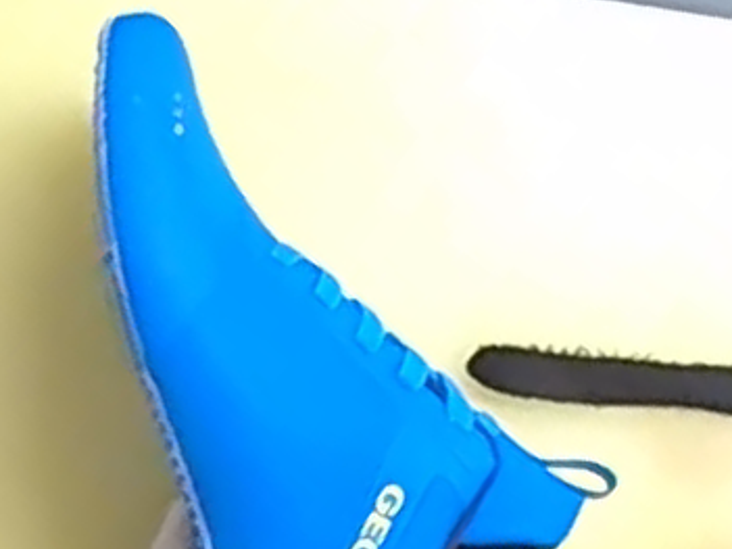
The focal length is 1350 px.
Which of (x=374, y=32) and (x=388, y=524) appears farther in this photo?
(x=374, y=32)

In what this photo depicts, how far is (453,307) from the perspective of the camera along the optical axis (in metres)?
0.453

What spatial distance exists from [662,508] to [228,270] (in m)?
0.163

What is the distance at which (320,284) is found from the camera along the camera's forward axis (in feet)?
1.290

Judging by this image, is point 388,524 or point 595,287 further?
point 595,287

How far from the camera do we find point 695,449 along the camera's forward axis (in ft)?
1.437

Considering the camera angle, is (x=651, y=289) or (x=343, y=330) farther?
(x=651, y=289)

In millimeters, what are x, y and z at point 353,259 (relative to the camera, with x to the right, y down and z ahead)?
(-4, -5, 452)

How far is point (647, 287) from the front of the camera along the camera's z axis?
0.454m

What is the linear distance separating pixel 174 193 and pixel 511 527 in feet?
0.437

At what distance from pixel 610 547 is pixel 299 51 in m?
0.196

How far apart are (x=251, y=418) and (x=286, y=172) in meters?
0.116

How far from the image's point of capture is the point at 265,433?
36.6cm

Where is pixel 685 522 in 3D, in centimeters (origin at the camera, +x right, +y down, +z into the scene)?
(10.2, 7.9, 42.9)

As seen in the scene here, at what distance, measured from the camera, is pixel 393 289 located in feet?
1.482

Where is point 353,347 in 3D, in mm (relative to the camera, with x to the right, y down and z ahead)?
(-4, 21, 381)

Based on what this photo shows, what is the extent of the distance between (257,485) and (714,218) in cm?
19.4

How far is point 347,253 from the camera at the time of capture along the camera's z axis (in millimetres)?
452

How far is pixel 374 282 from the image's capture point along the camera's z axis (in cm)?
45.2

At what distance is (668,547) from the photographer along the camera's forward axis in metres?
0.426

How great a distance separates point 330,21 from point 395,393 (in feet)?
0.508
